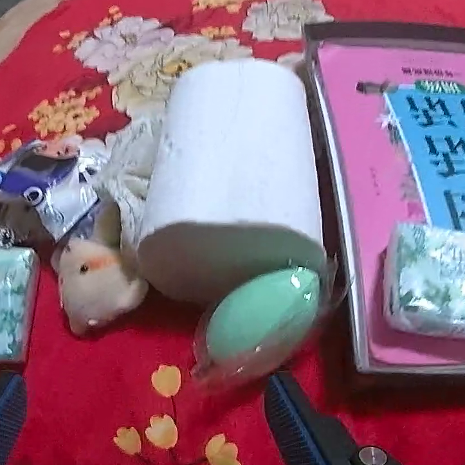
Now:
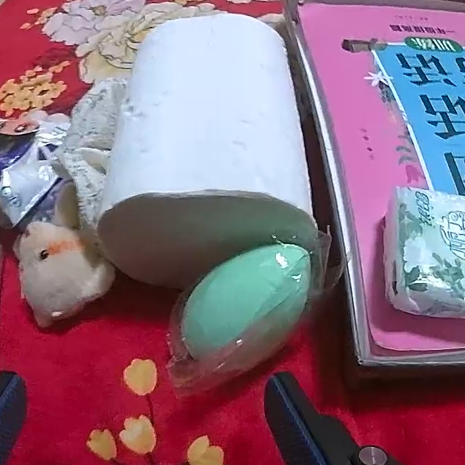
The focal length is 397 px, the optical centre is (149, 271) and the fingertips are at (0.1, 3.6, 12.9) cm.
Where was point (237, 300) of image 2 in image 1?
[256, 315]
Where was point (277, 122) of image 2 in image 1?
[295, 161]
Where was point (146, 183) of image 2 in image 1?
[183, 212]
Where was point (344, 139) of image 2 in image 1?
[354, 176]
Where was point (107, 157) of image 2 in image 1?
[147, 185]
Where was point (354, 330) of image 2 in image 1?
[355, 344]
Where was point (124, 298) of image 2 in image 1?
[156, 310]
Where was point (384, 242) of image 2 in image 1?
[385, 269]
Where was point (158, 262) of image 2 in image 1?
[188, 280]
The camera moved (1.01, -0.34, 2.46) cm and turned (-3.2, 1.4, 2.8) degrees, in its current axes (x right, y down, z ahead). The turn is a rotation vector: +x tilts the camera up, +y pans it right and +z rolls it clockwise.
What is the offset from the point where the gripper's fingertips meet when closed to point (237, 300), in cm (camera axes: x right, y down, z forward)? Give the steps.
Same point in image 1: (256, 315)
Lens distortion: small
Corrected for the turn = (256, 315) rotated by (3.2, -1.4, -2.8) degrees = (247, 287)
Parallax in y = 287 - 300 = -13 px
Pixels from centre = 287 - 271 = 16 px
Depth = (focal length * move down - pixels from centre * move ahead) / parallax = (397 * (-0.34) - 16 * 2.46) / (-13) = (-134.98 - 39.36) / (-13) = -174.34 / (-13) = 13.4 cm
Right of the camera = (x - centre x) * depth / focal length = (237 - 149) * 13.4 / 397 = 3.0 cm
Down from the camera = (y - centre y) * depth / focal length = (300 - 271) * 13.4 / 397 = 1.0 cm
From the fingertips = (right, down, depth) - fingertips = (3.0, 1.0, 13.4) - (0.1, 3.6, 12.9) = (2.9, -2.6, 0.5) cm
Between the fingers? no
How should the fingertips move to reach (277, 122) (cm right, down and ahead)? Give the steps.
Same point in image 1: (295, 161)
Lens distortion: too large to triangulate
Estimated depth ~ 14.1 cm
Right of the camera ~ 5.0 cm
Down from the camera ~ -5.8 cm
From the fingertips = (right, down, depth) - fingertips = (5.0, -5.8, 14.1) - (0.1, 3.6, 12.9) = (4.9, -9.4, 1.2) cm
Between the fingers? no
